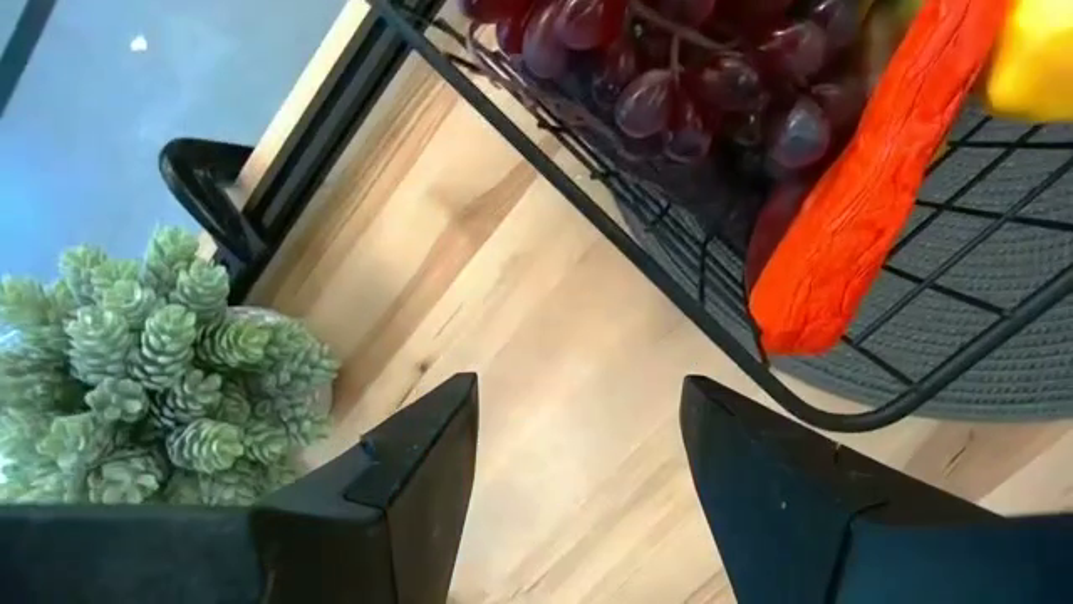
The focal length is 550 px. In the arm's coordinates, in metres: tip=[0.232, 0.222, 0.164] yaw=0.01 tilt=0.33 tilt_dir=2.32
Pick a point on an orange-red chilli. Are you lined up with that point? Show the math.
Orange-red chilli: at (872, 168)
Spot straight below the gripper: (637, 309)
Offset right in the picture ≈ 0.075 m
Offset up in the picture ≈ 0.054 m
Picture right, in the arm's axes = (cos(yaw), sin(yaw)) = (cos(0.01), sin(0.01)) = (1.000, 0.010)
Picture up, in the arm's axes = (-sin(yaw), cos(yaw)) = (-0.010, 1.000)
Move = offset right * picture right + offset up * picture up = 0.075 * (1.000, 0.010) + 0.054 * (-0.010, 1.000) = (0.074, 0.055) m
Target = tip + move = (0.232, 0.222) + (0.074, 0.055) = (0.306, 0.277) m
Distance to move = sqrt(0.074^2 + 0.055^2) = 0.092 m
Lined up (within 0.02 m)? 0.092 >= 0.02, so no
